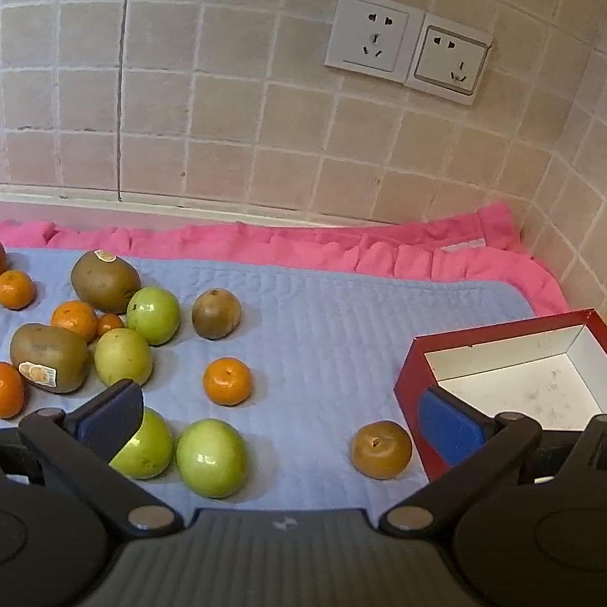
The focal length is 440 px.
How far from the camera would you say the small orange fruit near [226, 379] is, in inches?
approx. 12.8 inches
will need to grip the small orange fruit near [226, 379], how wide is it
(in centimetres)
approx. 3.8 centimetres
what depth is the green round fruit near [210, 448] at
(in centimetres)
approx. 26.3 centimetres
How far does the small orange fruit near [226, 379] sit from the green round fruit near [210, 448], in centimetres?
approx. 7.1 centimetres
